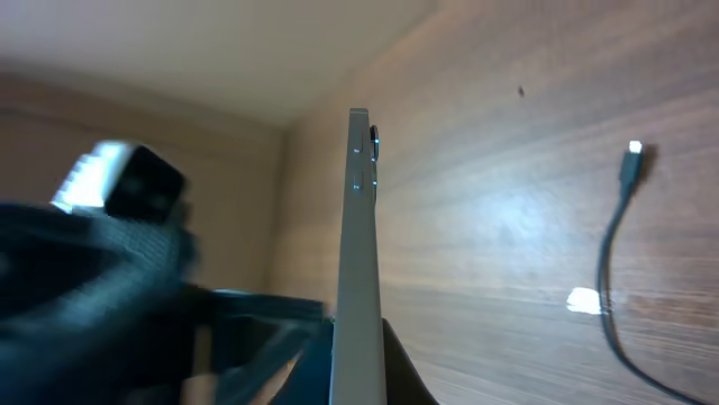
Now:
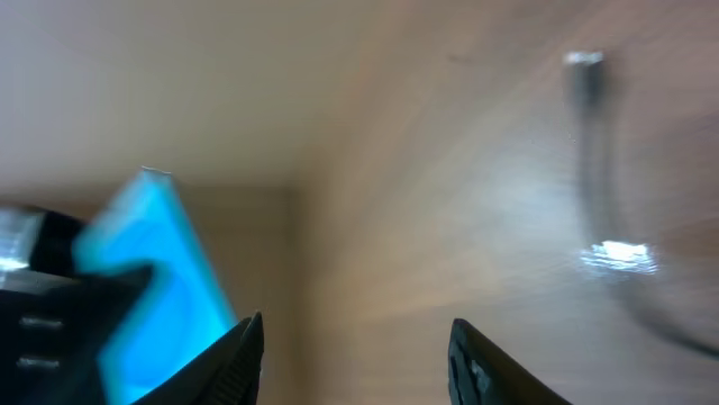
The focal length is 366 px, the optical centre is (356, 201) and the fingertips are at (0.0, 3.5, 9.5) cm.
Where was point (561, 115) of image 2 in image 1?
[593, 178]
